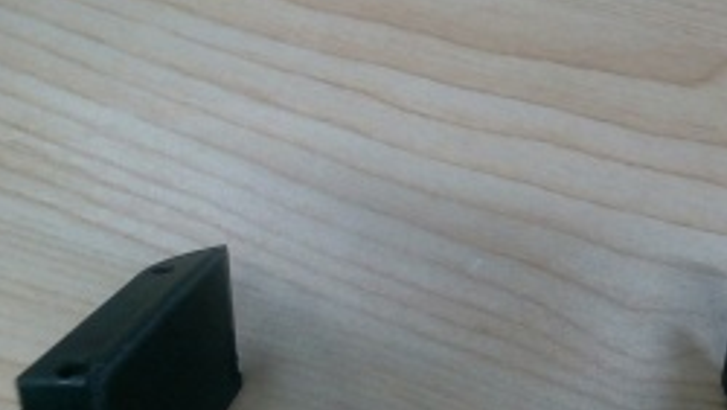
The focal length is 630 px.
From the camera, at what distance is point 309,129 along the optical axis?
13.0 cm

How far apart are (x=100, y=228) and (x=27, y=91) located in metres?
0.040

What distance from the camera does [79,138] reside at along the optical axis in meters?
0.133

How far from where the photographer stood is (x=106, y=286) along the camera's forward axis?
0.378ft

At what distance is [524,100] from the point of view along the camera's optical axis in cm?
13.0

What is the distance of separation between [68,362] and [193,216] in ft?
0.196

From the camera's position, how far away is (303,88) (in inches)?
5.34

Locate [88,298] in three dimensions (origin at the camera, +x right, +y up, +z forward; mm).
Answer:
(-48, -17, 114)

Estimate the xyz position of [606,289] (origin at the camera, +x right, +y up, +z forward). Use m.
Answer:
(0.042, -0.015, 0.107)

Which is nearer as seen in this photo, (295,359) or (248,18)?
(295,359)

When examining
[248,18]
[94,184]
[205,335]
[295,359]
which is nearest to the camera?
[205,335]

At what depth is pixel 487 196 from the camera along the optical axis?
4.66 inches

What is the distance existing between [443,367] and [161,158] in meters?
0.069

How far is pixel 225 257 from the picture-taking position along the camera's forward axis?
0.091 metres

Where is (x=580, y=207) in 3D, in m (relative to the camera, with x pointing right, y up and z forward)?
(0.040, 0.000, 0.115)

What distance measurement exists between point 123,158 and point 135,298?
0.061 metres

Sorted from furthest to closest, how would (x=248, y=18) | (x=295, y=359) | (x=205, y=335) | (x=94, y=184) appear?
(x=248, y=18)
(x=94, y=184)
(x=295, y=359)
(x=205, y=335)

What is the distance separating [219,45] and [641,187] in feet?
0.307

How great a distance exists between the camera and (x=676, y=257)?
0.109 m

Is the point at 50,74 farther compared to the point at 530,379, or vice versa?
the point at 50,74

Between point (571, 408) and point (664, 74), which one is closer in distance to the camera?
point (571, 408)

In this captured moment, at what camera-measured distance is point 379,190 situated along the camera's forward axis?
12.1cm
